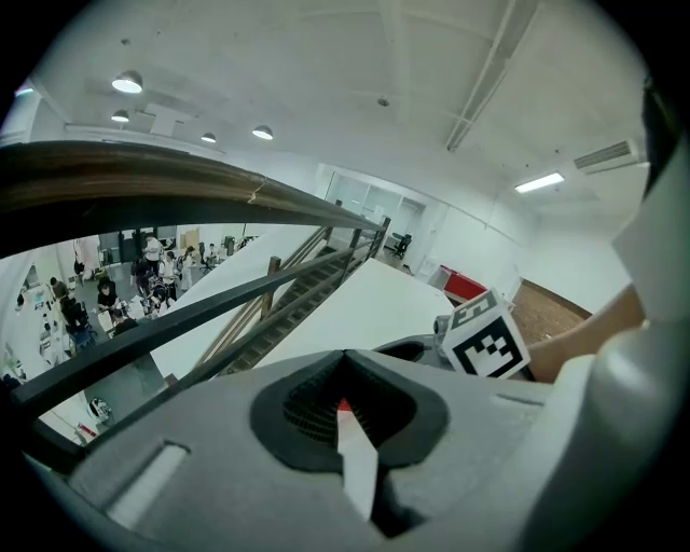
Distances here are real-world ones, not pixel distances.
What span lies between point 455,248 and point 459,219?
104.1 centimetres

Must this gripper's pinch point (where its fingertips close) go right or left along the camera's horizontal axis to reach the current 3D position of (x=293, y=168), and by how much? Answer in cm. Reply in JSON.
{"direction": "left", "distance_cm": 229.0}

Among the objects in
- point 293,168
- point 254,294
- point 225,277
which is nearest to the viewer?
point 254,294

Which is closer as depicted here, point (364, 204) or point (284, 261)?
point (284, 261)

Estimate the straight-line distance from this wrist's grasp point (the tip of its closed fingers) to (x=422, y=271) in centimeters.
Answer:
563.9

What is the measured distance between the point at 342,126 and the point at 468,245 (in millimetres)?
6431

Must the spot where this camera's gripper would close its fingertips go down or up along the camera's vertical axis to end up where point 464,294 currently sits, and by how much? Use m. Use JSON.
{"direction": "down", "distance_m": 0.581}

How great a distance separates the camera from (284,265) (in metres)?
3.890

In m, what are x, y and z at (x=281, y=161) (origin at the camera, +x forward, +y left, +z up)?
(6.380, 2.924, 5.247)

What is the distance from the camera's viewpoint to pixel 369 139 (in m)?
4.897

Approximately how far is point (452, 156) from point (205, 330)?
332.38 inches

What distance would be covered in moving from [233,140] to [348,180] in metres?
6.712

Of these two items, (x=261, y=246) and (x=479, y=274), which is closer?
(x=261, y=246)

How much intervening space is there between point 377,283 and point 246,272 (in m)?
2.778

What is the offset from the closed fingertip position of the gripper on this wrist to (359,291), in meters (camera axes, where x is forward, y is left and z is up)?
(0.806, -0.075, -0.047)

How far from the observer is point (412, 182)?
5012 mm

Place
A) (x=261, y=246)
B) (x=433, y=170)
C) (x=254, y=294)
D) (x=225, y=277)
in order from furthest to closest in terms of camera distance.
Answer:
(x=433, y=170), (x=261, y=246), (x=225, y=277), (x=254, y=294)

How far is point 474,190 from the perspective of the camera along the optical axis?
4.342m

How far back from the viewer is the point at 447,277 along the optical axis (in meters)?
4.429

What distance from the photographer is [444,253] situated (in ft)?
17.342

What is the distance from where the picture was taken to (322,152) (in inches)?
218.66

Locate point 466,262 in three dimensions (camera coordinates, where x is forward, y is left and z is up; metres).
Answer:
(5.086, -4.388, 0.417)

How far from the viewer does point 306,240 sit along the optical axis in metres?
4.771

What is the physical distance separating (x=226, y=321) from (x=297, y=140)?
721.5cm

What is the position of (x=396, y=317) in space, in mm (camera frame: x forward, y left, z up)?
(795, -261, -223)

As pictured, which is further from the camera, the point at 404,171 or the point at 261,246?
the point at 404,171

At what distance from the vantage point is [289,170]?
6.430 metres
